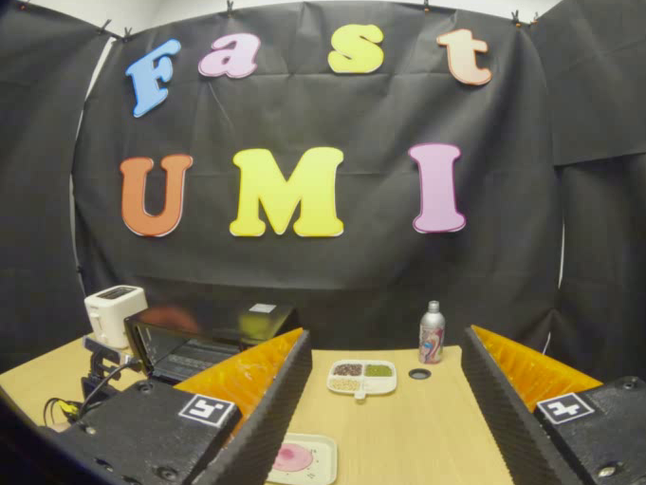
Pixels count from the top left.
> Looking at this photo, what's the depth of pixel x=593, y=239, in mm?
roughly 640 mm
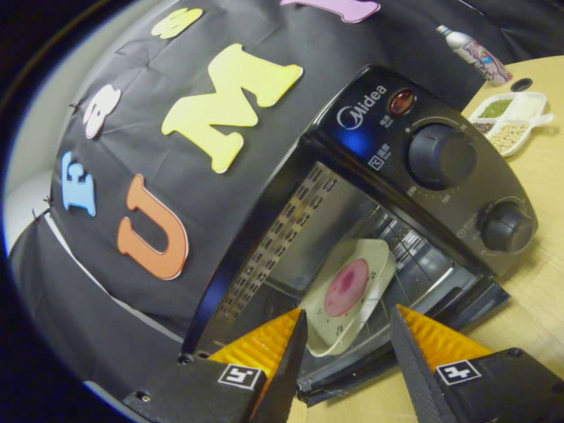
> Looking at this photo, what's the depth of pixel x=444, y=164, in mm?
roughly 82 mm
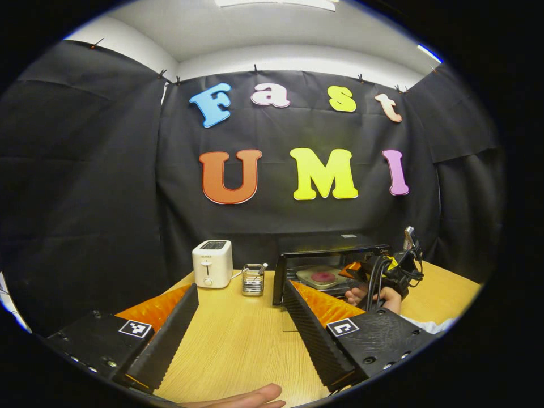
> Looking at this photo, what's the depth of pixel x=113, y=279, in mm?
roughly 468 mm
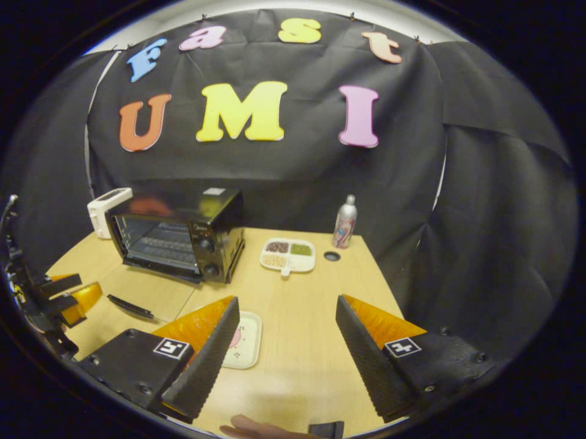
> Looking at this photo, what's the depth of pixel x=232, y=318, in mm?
roughly 119 mm
